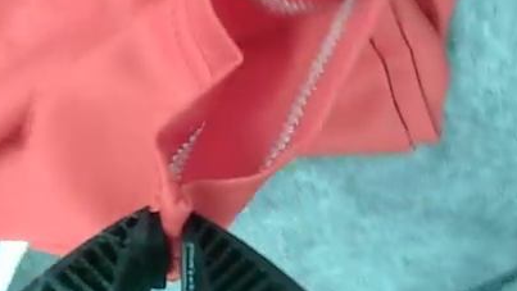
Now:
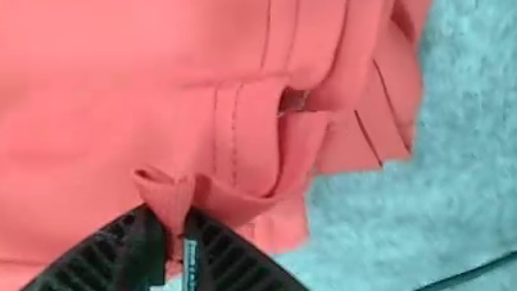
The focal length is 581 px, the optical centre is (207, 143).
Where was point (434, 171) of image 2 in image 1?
[458, 164]
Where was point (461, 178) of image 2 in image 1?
[483, 174]
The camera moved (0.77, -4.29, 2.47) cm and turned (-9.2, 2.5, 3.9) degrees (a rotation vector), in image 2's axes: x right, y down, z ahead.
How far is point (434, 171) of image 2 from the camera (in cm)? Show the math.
Same point in image 1: (458, 164)
Lens distortion: small
Corrected for the turn = (458, 164) rotated by (9.2, -2.5, -3.9) degrees = (428, 55)
Shift in y = 55 - 171 = -116 px
Pixels from centre = 55 - 143 = -88 px
Depth = (focal length × move down - pixels from centre × move ahead) / shift = (581 × (-4.29) - (-88) × 2.47) / (-116) = (-2492.49 - (-217.36)) / (-116) = -2275.13 / (-116) = 19.6 cm
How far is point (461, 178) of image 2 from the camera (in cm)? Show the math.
Same point in image 1: (483, 174)
Lens distortion: small
Corrected for the turn = (483, 174) rotated by (9.2, -2.5, -3.9) degrees = (453, 63)
Shift in y = 63 - 178 = -115 px
Pixels from centre = 63 - 143 = -80 px
Depth = (focal length × move down - pixels from centre × move ahead) / shift = (581 × (-4.29) - (-80) × 2.47) / (-115) = (-2492.49 - (-197.6)) / (-115) = -2294.89 / (-115) = 20.0 cm
